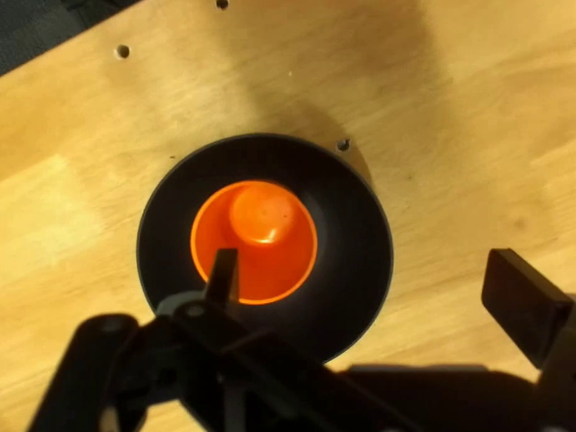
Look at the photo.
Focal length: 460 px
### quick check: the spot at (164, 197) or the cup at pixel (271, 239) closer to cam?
the spot at (164, 197)

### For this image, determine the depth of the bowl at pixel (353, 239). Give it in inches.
about 13 inches

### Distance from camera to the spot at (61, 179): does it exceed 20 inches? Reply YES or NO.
NO

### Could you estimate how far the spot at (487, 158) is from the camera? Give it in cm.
about 35 centimeters

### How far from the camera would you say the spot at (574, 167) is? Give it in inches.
about 14 inches

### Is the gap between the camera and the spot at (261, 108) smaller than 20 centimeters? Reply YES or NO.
NO

